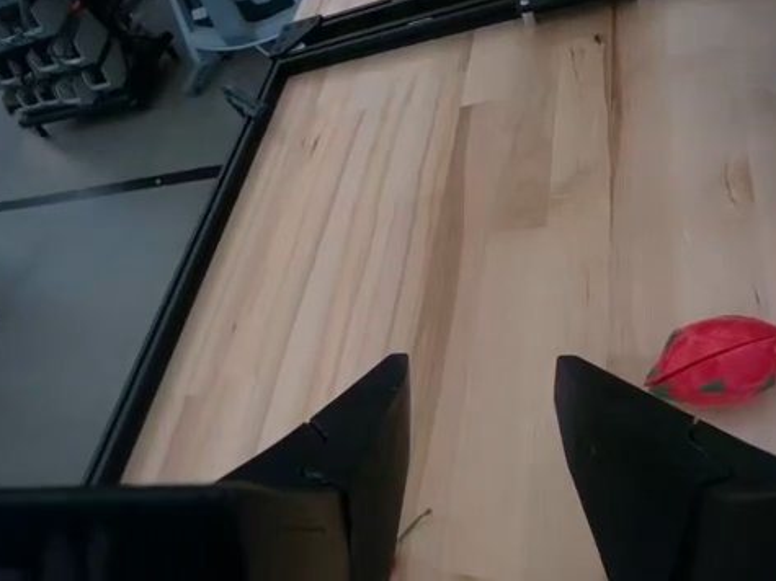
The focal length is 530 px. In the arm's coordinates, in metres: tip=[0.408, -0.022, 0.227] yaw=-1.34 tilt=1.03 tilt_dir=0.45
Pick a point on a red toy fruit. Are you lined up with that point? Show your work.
Red toy fruit: at (729, 353)
Going straight down, the gripper lands at: (603, 569)
Gap right in the image: about 0.084 m
Gap up in the image: about 0.086 m
Image right, in the arm's axes = (cos(yaw), sin(yaw)) = (cos(-1.34), sin(-1.34)) = (0.229, -0.973)
Image up, in the arm's axes = (-sin(yaw), cos(yaw)) = (0.973, 0.229)
Move = gap right * image right + gap up * image up = 0.084 * (0.229, -0.973) + 0.086 * (0.973, 0.229) = (0.103, -0.062) m
Target = tip + move = (0.408, -0.022) + (0.103, -0.062) = (0.511, -0.084) m
Length of the move = sqrt(0.103^2 + (-0.062)^2) = 0.120 m
Lined up (within 0.02 m)? 0.120 >= 0.02, so no
